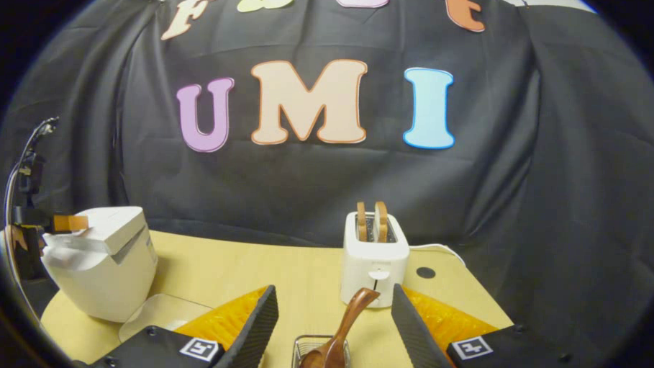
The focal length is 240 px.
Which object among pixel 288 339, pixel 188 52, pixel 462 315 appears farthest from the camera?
pixel 188 52

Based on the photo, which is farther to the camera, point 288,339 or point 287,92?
point 287,92

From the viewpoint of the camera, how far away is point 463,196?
0.68m

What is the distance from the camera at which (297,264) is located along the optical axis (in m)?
0.59

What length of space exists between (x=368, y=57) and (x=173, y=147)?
0.79 metres

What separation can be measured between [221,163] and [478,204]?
0.91 meters

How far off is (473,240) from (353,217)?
498 millimetres

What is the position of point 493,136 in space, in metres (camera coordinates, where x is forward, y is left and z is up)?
(0.625, -0.566, 0.195)

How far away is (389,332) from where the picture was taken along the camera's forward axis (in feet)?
1.15

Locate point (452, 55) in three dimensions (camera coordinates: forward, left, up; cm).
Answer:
(63.2, -44.9, 55.1)

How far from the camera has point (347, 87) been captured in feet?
2.23

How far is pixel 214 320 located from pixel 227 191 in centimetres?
74.7

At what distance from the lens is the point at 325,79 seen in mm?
679

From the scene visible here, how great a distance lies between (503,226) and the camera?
0.66m

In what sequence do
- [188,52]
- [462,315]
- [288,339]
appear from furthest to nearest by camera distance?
[188,52] > [288,339] > [462,315]

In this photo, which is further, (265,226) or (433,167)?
(265,226)

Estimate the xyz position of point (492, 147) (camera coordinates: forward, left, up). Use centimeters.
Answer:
(63.3, -56.0, 14.9)

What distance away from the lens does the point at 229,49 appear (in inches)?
25.77

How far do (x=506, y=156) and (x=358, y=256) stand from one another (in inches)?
26.32

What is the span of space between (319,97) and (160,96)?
0.65m

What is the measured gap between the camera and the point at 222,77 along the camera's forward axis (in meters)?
0.68

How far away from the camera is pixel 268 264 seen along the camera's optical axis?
0.58 meters

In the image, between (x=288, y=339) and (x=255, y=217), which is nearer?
(x=288, y=339)
